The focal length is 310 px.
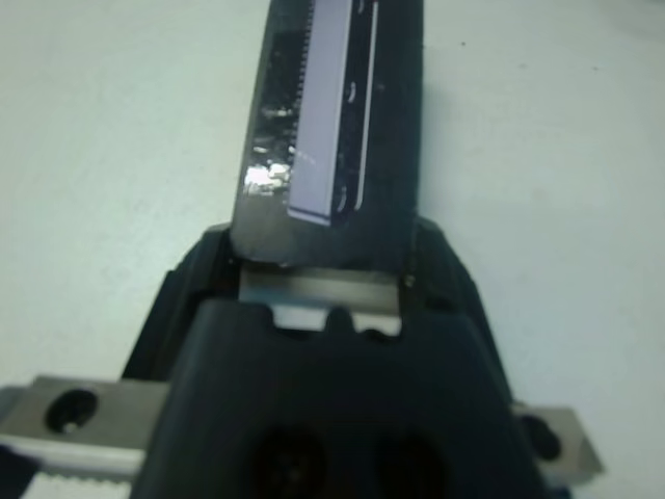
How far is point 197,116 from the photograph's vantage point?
0.143 metres

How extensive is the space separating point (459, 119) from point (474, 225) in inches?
2.12

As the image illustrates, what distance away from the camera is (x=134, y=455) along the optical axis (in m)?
0.045

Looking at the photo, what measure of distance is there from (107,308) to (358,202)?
95 mm

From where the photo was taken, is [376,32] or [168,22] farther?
[168,22]

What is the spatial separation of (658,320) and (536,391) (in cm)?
5.3

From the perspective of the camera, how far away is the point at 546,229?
11.3cm

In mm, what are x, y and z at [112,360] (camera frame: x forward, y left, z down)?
(100, 67, 36)

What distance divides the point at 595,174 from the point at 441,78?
79 millimetres

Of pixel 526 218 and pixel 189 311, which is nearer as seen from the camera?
pixel 189 311

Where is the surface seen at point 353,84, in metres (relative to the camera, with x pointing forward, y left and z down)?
(0.100, -0.012, -0.055)

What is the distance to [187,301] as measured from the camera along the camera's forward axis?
2.84 inches

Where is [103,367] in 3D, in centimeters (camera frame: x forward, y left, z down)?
(9.9, 7.0, 3.8)

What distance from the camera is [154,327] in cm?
6.7

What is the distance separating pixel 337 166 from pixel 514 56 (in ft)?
0.428

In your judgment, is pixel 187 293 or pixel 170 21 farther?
pixel 170 21

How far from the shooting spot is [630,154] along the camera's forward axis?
4.93 inches

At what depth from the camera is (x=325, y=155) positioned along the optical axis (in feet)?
0.314

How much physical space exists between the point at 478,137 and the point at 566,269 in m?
0.063

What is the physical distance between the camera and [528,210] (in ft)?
0.383

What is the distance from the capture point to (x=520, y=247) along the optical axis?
11.1 cm

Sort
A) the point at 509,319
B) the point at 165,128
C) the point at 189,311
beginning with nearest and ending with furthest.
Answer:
1. the point at 189,311
2. the point at 509,319
3. the point at 165,128

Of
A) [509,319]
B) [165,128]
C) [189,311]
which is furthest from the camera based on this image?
[165,128]
